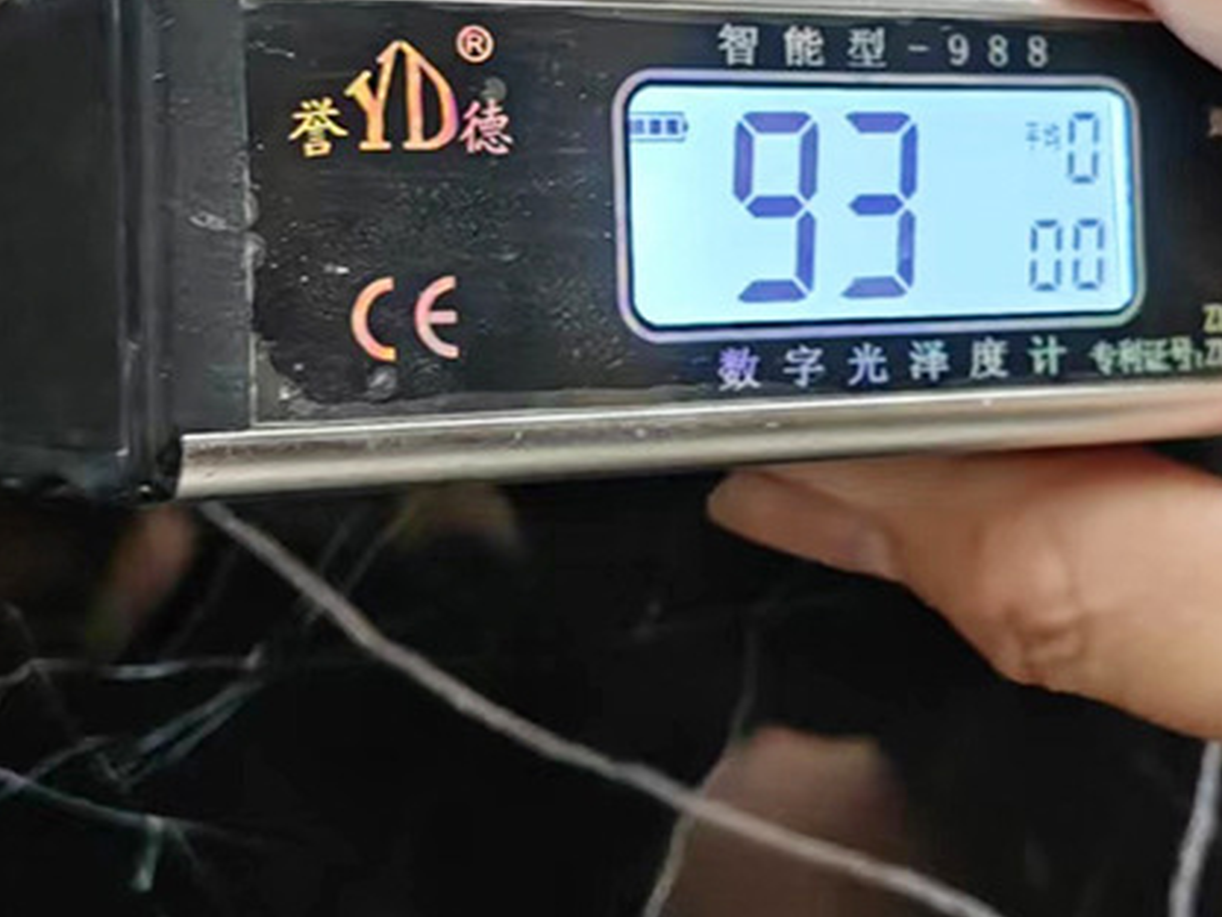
[request] Give the true size of the blue backlit screen at (x=873, y=201) along its longest axis.
[reply] Around 0.045 m long.
[request] Estimate how far from the lens the blue backlit screen at (x=873, y=201) is.
[reply] Estimated at 0.319 m.
[request] Need depth of the handheld measuring device at (x=633, y=221) from the camera.
[reply] The camera is 0.308 m from the handheld measuring device at (x=633, y=221).
